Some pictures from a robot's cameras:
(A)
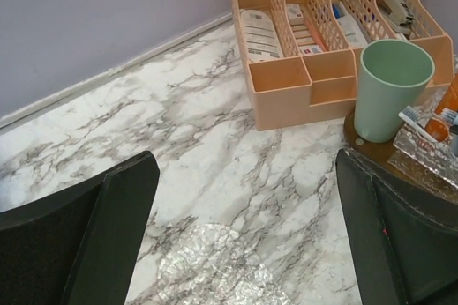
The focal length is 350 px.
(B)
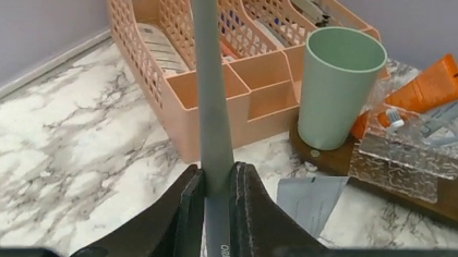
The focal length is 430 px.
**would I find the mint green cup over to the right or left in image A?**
right

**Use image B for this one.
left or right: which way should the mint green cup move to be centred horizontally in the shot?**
left

